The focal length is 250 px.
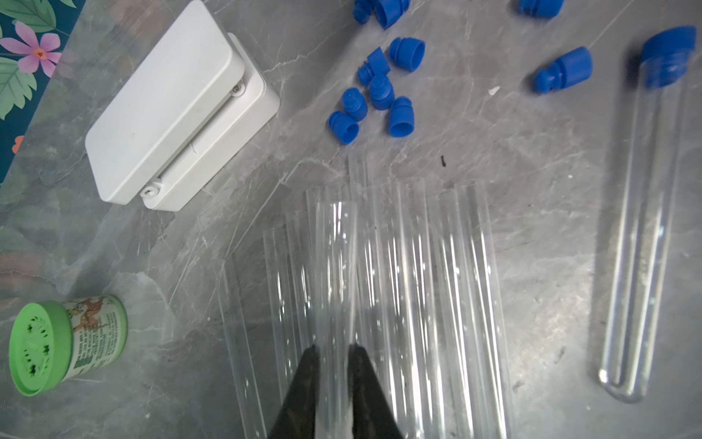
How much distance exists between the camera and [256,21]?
216mm

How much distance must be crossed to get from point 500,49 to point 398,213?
0.361ft

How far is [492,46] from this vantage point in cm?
14.9

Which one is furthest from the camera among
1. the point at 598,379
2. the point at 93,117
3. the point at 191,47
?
the point at 93,117

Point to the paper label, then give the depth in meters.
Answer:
[97, 334], 0.218 meters

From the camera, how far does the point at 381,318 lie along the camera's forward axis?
6.22 inches

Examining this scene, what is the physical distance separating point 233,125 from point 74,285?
0.891 ft

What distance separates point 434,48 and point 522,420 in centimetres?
21.0

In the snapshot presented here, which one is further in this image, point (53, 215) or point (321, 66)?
point (53, 215)

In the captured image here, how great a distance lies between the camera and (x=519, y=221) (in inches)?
5.40

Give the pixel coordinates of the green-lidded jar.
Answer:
(41,348)

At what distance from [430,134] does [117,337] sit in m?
0.318

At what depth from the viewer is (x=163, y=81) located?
167mm

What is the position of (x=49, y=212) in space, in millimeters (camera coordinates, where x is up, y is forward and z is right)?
(10, 305, -363)

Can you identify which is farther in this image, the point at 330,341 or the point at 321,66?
the point at 321,66

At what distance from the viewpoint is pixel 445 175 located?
0.500 ft

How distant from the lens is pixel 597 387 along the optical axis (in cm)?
12.0

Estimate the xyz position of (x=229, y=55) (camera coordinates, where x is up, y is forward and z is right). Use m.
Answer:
(0.096, 0.152, -0.069)

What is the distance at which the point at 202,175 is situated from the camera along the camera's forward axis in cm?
20.8

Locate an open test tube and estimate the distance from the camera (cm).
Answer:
[335,267], 17.1 cm

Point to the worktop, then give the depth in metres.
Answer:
[494,152], 0.144 metres

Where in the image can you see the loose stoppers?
[381, 92]
